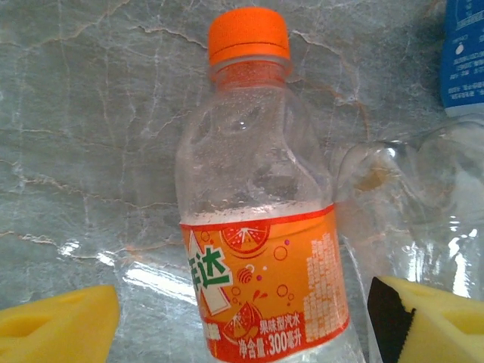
how much sideways and how much vertical for the gripper to target the orange-labelled bottle near (257, 227)
Reply in plain English.
Move 0.4 centimetres to the right and 2.3 centimetres up.
Find the distance between the orange-labelled bottle near (257, 227) and the camera. Reply in plain English.
Estimated at 8.6 centimetres.
